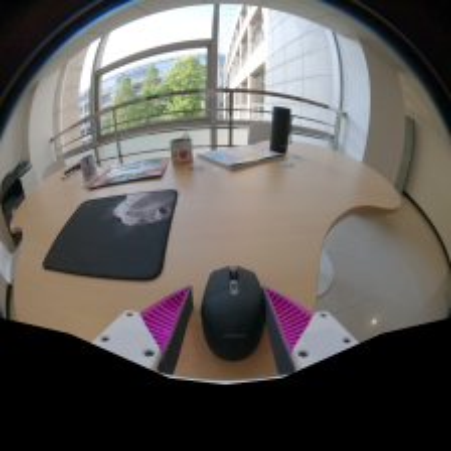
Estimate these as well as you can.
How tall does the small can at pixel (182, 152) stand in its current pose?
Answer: It's 8.3 centimeters tall.
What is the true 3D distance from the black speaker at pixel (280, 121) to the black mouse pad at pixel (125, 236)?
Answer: Around 70.0 centimeters, point to point.
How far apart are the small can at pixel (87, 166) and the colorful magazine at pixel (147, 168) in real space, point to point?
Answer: 31.8 centimeters or so.
